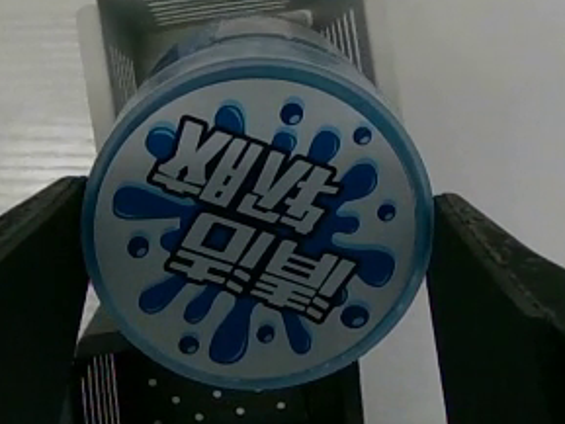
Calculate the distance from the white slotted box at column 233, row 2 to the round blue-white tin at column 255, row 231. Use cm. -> 11.4 centimetres
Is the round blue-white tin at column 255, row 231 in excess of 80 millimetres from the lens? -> yep
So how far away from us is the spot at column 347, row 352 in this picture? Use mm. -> 149 millimetres
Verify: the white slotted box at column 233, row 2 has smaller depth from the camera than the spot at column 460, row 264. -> nope
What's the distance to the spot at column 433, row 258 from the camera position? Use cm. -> 14.0 centimetres
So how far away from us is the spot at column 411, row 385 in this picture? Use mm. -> 340 millimetres
